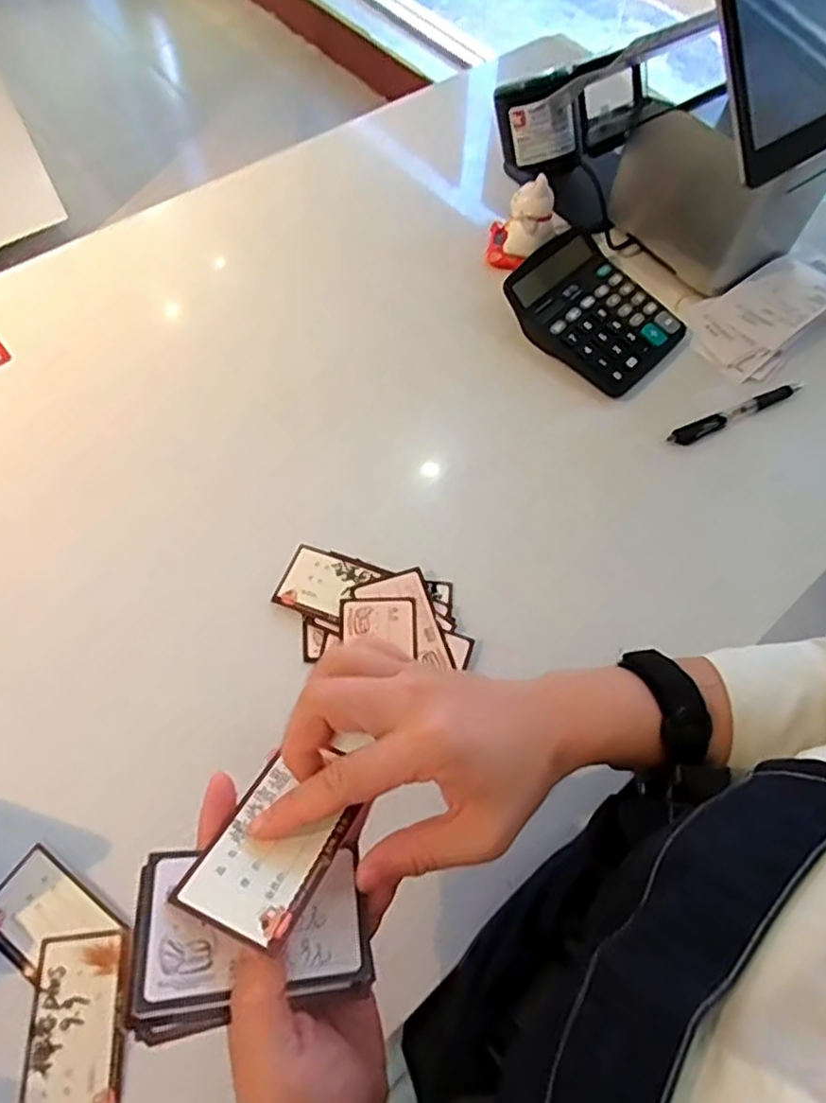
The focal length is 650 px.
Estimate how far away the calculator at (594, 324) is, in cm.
58.7
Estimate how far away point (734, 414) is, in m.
0.56
